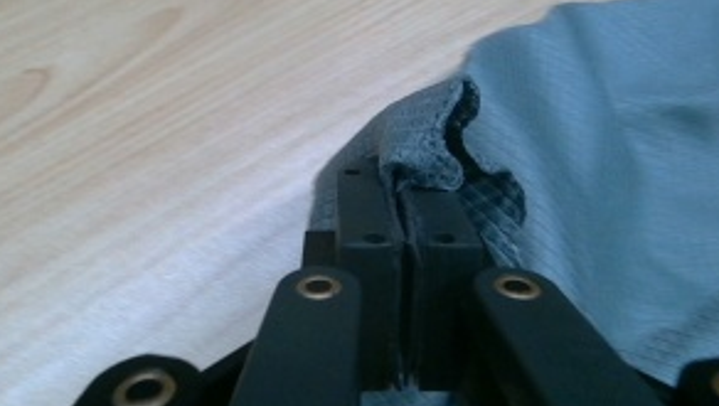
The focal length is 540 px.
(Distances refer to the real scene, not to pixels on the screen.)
What is the direct line distance between the spot at pixel (395,284) and the spot at pixel (215,102)? -> 11.2 cm
What's the front-to-back distance from the spot at pixel (395,284) to the spot at pixel (215,102), relative to the camera? -> 8.8 cm
The spot at pixel (547,205): less than 5 cm from camera? (yes/no) -> no
Quick one: depth of the spot at pixel (693,198)? -> 16.2 cm
The spot at pixel (409,330): more than 4.5 cm from the lens or not? (yes/no) -> yes
I'm wondering how far the spot at pixel (409,330) is from the spot at pixel (235,11). -> 14.8 cm
I'm wondering how far the spot at pixel (693,198) is from the spot at pixel (547,205). -> 6.8 cm
